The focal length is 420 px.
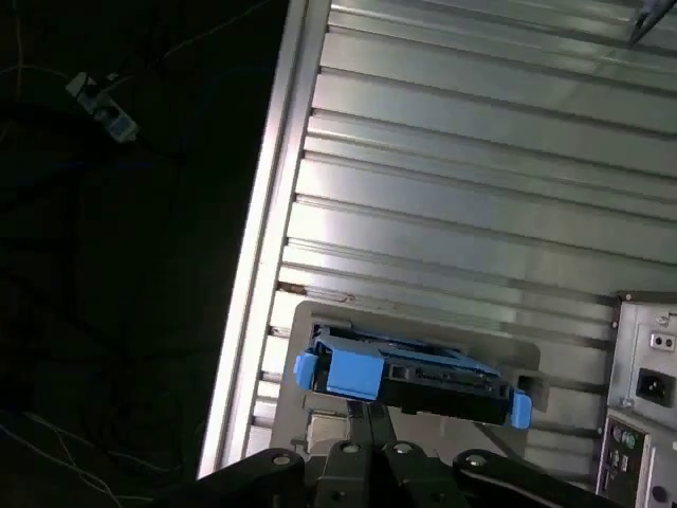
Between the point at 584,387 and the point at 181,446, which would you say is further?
the point at 181,446

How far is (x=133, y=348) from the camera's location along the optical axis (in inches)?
46.35

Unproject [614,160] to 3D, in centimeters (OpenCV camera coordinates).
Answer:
(25.4, -9.1, 38.1)

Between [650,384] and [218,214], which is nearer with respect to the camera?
[650,384]

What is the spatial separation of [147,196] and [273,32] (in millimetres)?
608

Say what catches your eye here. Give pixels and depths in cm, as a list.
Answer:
- disk (423, 373): 21.4 cm
- grey holder plate (423, 321): 37.1 cm
- ribbed bench (476, 159): 37.9 cm

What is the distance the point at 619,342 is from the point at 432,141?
0.242 m

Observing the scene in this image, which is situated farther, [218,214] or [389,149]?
[218,214]

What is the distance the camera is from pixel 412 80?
0.381m

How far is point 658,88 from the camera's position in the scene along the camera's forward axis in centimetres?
38.5

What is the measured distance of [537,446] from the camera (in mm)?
367

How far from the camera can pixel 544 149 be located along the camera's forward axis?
381 mm

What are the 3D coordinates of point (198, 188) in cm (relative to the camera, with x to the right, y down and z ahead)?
(-40.3, -20.2, 119.9)

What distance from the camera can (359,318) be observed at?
365mm

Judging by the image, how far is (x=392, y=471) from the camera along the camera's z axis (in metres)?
0.100

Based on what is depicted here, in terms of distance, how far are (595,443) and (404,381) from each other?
26.6 centimetres

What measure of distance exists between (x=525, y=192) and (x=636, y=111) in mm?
131

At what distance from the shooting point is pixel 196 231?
46.97 inches
